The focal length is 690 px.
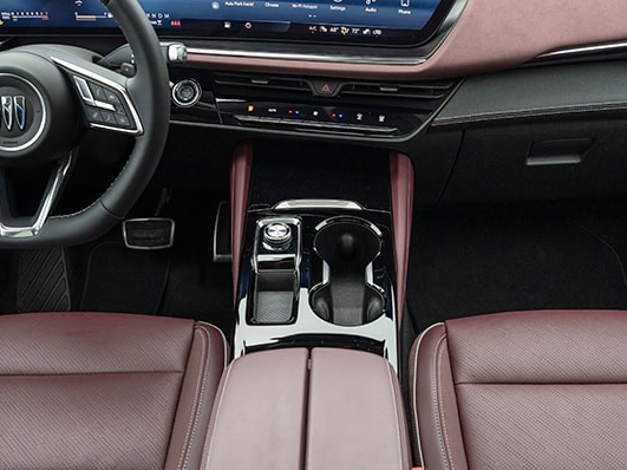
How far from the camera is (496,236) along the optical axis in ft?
6.31

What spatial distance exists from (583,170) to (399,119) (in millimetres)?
476

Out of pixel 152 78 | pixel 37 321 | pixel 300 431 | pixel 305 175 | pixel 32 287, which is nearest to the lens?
pixel 300 431

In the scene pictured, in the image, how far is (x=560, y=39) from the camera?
122 cm

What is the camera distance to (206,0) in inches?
47.9

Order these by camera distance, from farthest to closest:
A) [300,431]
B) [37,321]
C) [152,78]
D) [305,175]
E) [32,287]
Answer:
[32,287] > [305,175] > [37,321] > [152,78] > [300,431]

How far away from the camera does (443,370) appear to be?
1.11 metres

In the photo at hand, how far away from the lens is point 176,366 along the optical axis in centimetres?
111

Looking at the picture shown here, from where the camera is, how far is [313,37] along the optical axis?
48.9 inches

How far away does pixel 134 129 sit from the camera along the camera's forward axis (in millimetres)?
983

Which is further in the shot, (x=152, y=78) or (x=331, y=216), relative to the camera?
(x=331, y=216)

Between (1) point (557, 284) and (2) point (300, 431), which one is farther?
(1) point (557, 284)

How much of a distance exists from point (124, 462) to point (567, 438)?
2.14ft

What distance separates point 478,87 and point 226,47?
475 mm

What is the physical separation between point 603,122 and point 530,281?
63 centimetres

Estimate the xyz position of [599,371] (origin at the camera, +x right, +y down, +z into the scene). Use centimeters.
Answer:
(46, 22, 110)

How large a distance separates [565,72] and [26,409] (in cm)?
110

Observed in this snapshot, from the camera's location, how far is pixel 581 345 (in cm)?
113

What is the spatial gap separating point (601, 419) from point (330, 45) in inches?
30.5

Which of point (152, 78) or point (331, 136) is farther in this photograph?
point (331, 136)

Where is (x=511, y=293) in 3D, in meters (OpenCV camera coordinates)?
(0.54, 0.16, 1.85)

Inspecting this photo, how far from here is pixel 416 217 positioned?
1923 millimetres

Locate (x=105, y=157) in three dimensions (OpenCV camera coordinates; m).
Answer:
(-0.36, -0.13, 1.20)
